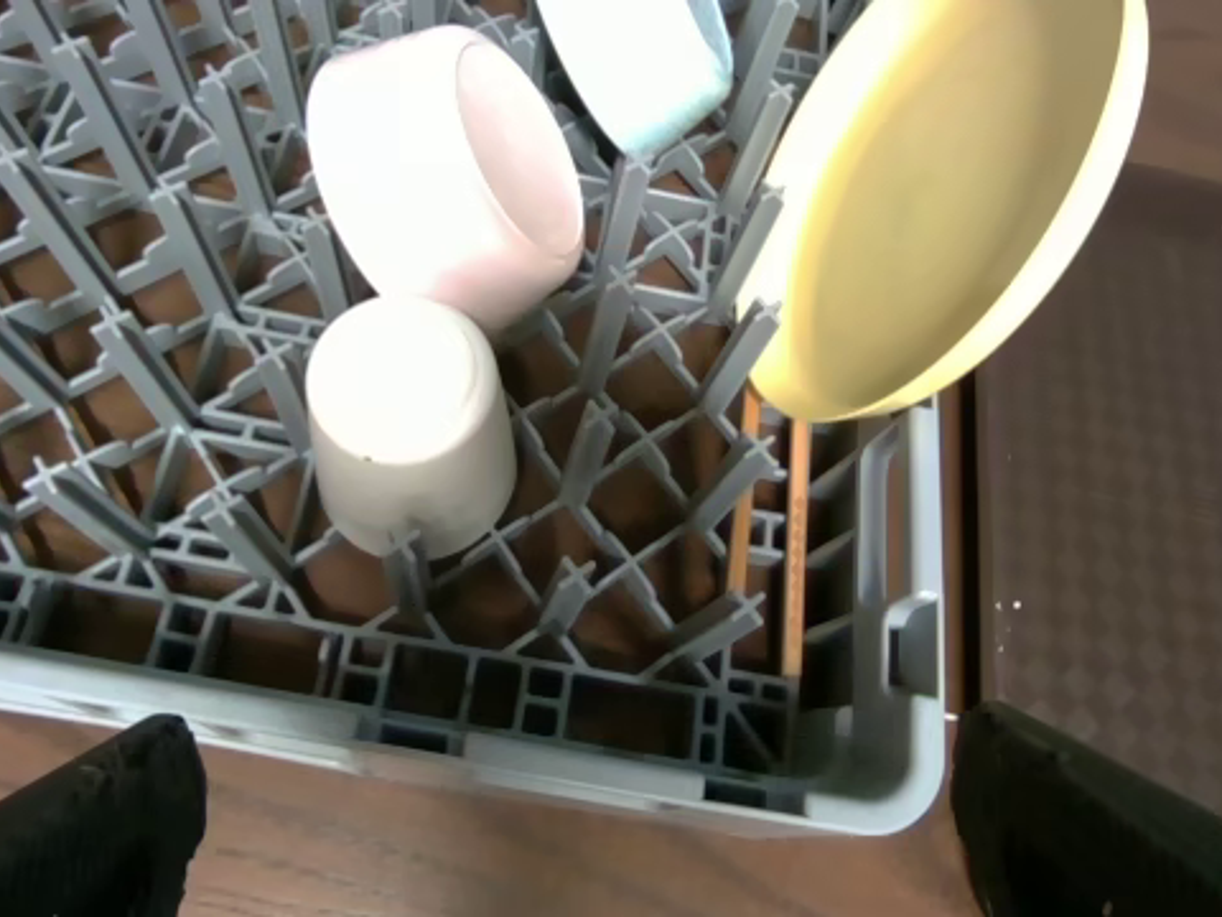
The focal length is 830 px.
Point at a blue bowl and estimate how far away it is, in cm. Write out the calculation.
Pixel: (637, 62)
Opposite edges: (571, 80), (731, 80)
Span in pixels = 731 − 571 = 160 px
Real span ≈ 6.9 cm
Depth = focal length × real span / span in pixels = 830 × 6.9 / 160 = 35.8 cm
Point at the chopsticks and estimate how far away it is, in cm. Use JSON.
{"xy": [793, 551], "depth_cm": 33.5}
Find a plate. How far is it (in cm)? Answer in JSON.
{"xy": [945, 207], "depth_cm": 29.3}
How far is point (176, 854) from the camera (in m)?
0.089
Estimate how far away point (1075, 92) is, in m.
0.243
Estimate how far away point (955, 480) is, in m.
0.381
